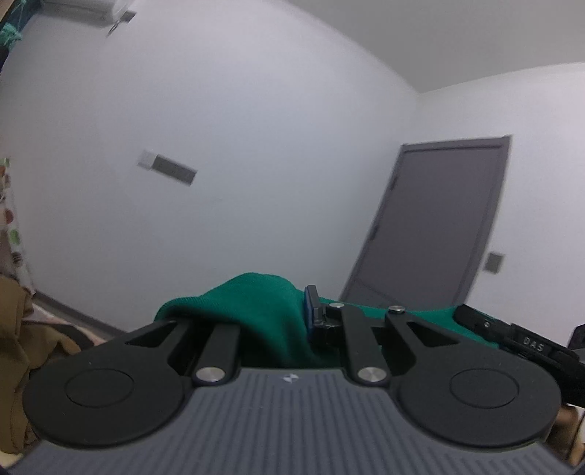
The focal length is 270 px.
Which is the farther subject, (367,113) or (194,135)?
(367,113)

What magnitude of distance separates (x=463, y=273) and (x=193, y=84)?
1816 mm

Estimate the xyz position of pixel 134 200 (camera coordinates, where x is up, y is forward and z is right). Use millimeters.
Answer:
(215, 1390, -920)

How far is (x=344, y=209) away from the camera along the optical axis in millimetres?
1849

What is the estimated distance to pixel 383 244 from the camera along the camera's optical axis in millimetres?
1761

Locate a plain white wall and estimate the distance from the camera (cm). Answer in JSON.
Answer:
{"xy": [256, 146], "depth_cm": 157.6}

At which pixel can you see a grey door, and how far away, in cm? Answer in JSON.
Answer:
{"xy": [439, 227], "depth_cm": 139.7}

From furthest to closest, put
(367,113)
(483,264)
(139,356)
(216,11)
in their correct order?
(367,113)
(216,11)
(483,264)
(139,356)

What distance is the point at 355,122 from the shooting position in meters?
1.77

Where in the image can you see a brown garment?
(22, 340)

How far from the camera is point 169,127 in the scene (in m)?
1.37

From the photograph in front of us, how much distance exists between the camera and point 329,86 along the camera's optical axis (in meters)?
1.65

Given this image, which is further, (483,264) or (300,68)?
(300,68)

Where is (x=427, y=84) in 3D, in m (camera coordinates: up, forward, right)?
(1.307, 1.852, 1.149)

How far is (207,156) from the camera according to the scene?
1.49m

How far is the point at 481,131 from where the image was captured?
4.396 feet

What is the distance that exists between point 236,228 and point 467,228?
1329 mm

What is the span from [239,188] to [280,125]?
18.49 inches

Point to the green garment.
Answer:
(256,307)

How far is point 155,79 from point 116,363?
1.72 metres

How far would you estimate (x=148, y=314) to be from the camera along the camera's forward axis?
153.7cm
